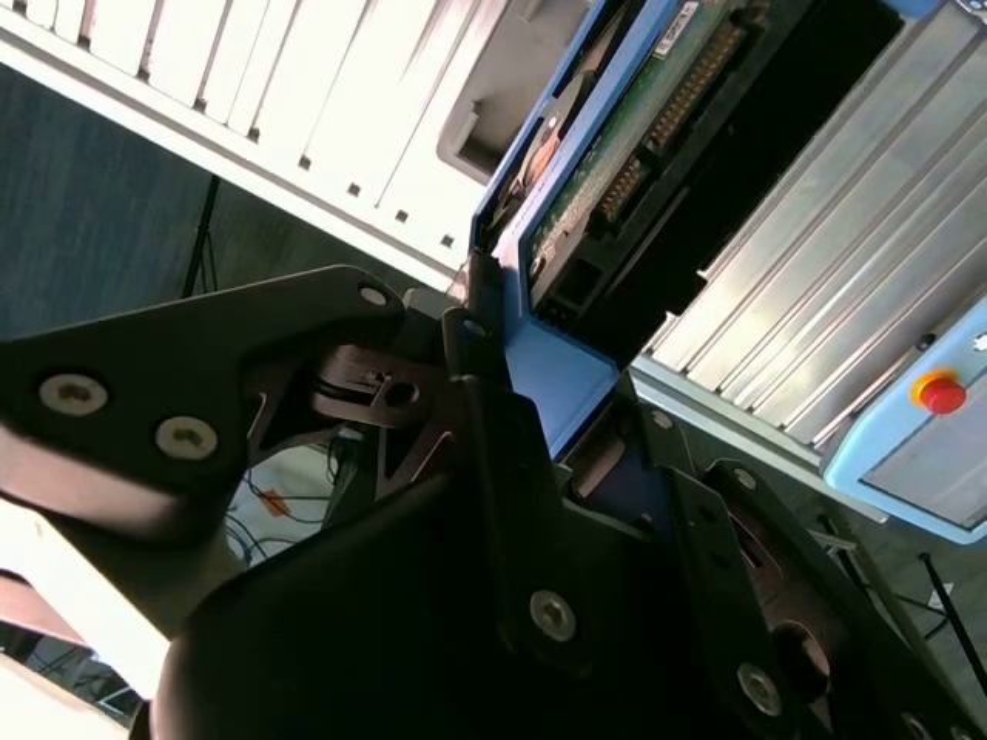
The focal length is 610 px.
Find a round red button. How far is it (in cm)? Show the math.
Location: (944, 396)
Edge pixels: (928, 410), (956, 383)
Span in the image = √((956 − 928)² + (410 − 383)²) = 39 px
Real span ≈ 2.9 cm
Distance = focal length × real span / span in the image = 610 × 2.9 / 39 = 45.4 cm
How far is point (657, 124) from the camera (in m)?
0.11
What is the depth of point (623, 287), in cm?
12.5
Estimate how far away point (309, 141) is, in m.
0.44
